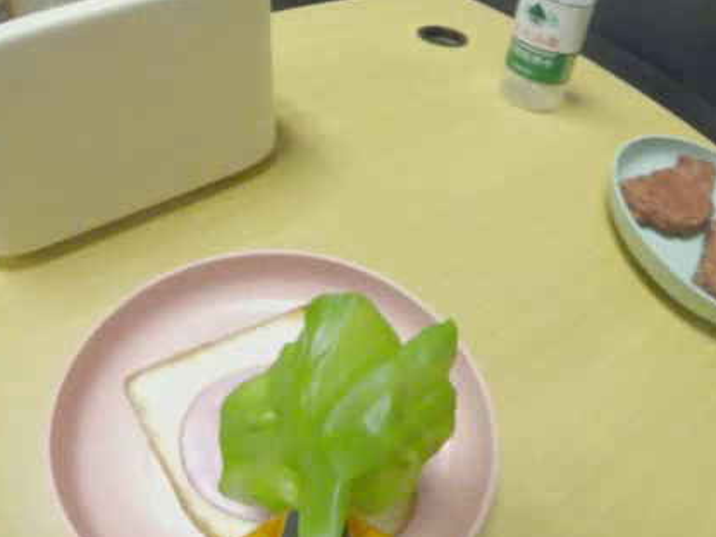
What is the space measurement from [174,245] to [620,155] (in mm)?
333

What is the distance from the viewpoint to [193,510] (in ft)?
0.680

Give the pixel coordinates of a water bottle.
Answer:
(553, 11)

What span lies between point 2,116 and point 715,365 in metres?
0.454

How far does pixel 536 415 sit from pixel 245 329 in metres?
0.165

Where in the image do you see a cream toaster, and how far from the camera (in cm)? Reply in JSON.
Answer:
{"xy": [88, 114], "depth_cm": 26.8}

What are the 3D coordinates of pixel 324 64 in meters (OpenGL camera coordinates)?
(-0.030, 0.225, -0.510)

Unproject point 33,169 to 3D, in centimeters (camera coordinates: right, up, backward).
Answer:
(-17.8, 6.6, -27.2)

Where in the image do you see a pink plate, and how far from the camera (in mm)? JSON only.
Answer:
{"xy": [105, 475], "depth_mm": 227}

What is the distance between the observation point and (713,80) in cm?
52.1

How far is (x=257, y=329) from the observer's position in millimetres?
265

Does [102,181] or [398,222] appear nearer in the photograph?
[102,181]

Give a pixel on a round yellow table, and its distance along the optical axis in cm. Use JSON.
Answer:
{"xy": [587, 494], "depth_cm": 25.8}

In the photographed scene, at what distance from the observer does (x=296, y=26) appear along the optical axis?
0.566 m

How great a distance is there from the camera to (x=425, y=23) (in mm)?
603

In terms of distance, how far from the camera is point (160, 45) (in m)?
0.264

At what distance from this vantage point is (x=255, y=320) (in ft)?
0.958

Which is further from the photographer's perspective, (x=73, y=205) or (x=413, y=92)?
(x=413, y=92)

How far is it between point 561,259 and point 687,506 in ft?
0.664

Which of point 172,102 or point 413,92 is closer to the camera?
point 172,102

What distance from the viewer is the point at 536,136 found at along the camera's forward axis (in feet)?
1.506

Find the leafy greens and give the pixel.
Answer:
(338, 413)
